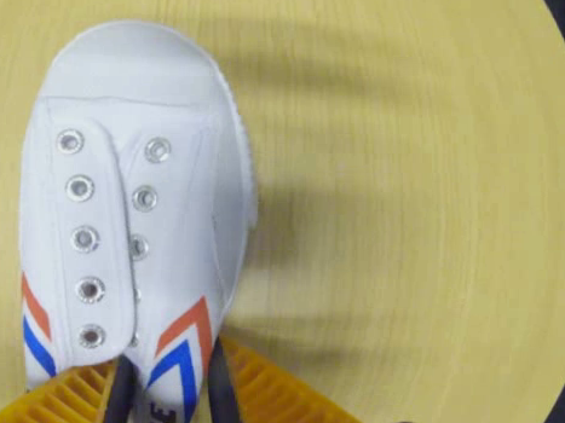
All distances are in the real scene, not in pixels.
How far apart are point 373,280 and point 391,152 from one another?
68mm

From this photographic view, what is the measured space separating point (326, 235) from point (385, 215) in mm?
31

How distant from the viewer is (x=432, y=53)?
0.650 ft

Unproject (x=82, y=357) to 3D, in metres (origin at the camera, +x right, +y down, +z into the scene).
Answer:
(-0.063, 0.058, 0.109)

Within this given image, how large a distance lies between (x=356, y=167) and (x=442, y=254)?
0.216 ft

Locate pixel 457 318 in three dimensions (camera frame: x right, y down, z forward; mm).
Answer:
(94, 62, 179)

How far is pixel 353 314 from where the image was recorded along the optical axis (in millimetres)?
168

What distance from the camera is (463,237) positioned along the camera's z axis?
7.28 inches

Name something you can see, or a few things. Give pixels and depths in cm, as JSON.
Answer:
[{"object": "round wooden table", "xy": [403, 146], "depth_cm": 18.3}, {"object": "white canvas shoe", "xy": [131, 195], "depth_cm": 11.4}]

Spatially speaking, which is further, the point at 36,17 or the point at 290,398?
the point at 36,17

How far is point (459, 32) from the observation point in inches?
8.19

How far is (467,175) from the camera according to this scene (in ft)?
0.624

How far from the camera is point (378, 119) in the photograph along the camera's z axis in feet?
0.599

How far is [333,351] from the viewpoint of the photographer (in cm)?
16.4

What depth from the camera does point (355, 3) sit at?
0.192 metres

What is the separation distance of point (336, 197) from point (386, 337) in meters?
0.079

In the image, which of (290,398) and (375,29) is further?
(375,29)
